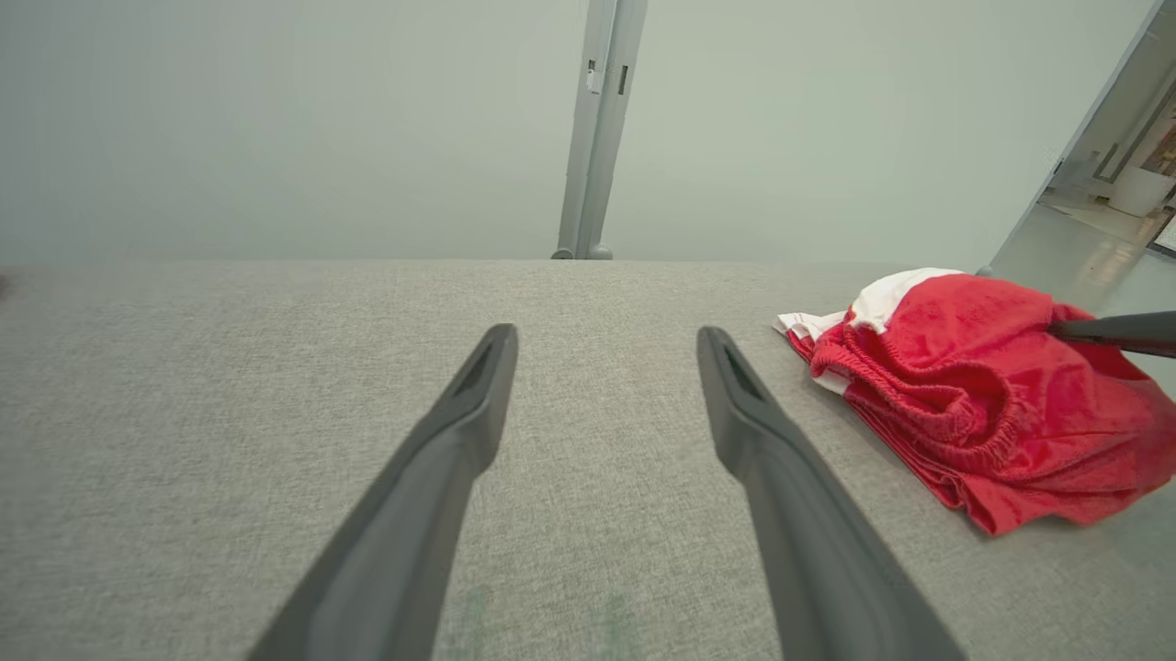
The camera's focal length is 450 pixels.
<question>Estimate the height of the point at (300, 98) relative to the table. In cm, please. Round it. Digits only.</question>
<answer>5</answer>
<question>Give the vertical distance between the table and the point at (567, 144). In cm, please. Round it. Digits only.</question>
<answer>2</answer>
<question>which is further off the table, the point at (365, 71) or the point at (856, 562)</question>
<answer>point at (856, 562)</answer>
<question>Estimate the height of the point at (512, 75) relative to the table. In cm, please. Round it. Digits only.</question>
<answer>10</answer>
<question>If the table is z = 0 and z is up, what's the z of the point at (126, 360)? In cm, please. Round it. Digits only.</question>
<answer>0</answer>
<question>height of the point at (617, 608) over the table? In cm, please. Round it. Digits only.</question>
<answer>0</answer>
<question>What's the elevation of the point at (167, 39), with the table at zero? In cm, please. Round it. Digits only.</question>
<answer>10</answer>
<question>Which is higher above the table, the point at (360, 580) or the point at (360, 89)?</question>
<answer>point at (360, 580)</answer>
